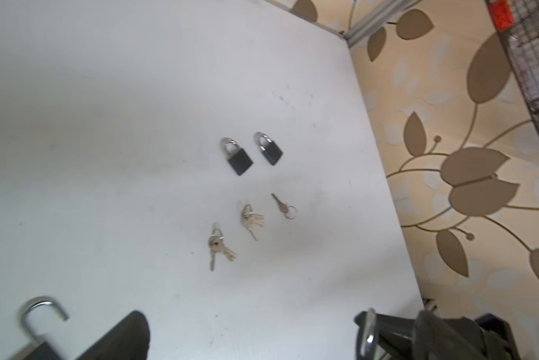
Input: Would a rule saying the gripper must be to the left of the small key at (250, 218), in the camera's view, be satisfied?
Output: no
Input: If you swept your eyes up from the bottom edge of the picture, which of the small key at (250, 218) or the black padlock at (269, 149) would you come to first?
Output: the small key
